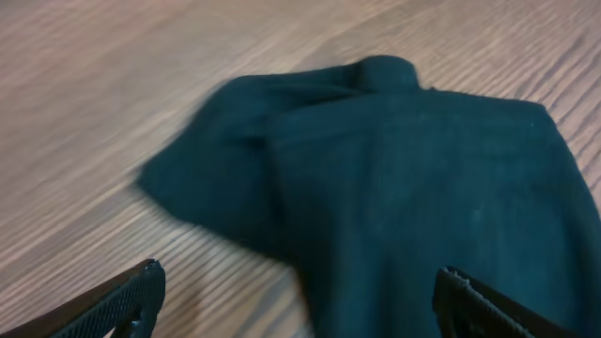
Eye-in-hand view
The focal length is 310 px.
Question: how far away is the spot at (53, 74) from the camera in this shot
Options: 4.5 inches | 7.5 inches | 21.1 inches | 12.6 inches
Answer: 7.5 inches

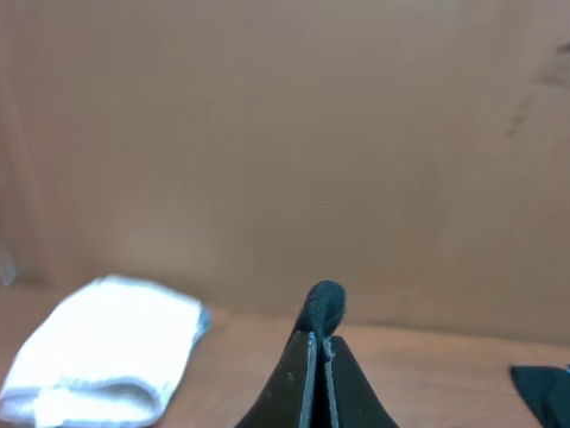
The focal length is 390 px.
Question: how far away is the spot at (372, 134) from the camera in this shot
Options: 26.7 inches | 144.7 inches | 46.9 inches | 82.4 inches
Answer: 26.7 inches

